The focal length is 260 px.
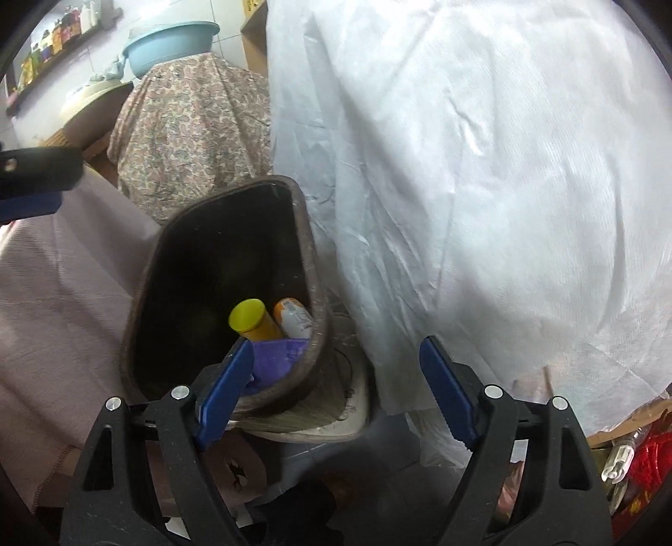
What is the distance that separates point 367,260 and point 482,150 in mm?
237

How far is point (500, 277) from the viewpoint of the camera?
0.329 ft

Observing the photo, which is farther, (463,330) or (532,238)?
(463,330)

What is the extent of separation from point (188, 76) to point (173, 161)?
0.263 meters

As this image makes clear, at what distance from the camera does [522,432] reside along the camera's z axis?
0.055 meters

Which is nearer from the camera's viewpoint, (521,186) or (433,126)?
(521,186)

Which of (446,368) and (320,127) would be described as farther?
(320,127)

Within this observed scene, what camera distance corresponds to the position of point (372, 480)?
473 millimetres

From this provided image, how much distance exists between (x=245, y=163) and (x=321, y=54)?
0.594m

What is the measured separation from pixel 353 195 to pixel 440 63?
0.190 m

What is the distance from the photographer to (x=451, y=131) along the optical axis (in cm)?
10.3

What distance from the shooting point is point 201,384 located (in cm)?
7.5

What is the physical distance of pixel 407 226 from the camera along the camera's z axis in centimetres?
16.5

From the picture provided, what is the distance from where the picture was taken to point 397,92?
11.9cm

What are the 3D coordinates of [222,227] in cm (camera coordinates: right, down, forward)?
(-17.3, -6.6, 36.2)

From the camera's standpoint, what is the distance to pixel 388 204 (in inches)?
7.26

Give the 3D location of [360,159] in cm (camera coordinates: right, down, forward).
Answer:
(2.2, -10.6, 22.8)

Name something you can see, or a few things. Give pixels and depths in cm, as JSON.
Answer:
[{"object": "purple bag", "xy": [275, 355], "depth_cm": 37.3}]
